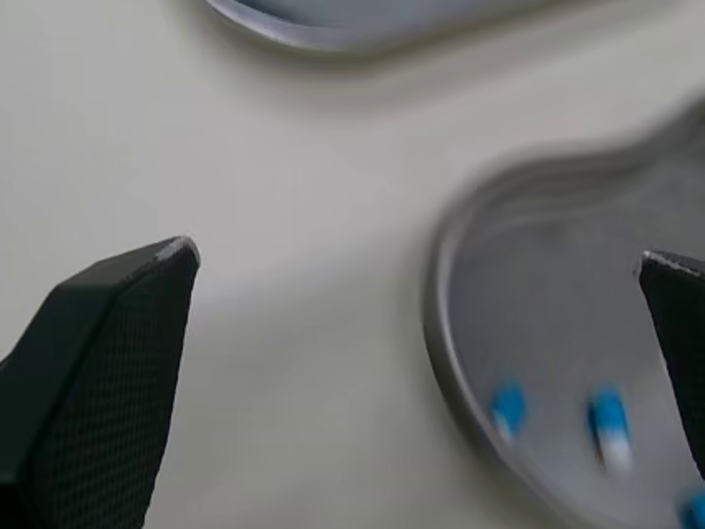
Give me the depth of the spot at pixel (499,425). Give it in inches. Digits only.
6.3

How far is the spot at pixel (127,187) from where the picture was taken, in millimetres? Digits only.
177

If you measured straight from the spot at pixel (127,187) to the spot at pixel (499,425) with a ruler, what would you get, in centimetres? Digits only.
11.6

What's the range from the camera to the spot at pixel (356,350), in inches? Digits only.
6.6

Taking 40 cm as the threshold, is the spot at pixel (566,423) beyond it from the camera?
No.

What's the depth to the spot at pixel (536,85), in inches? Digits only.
8.3

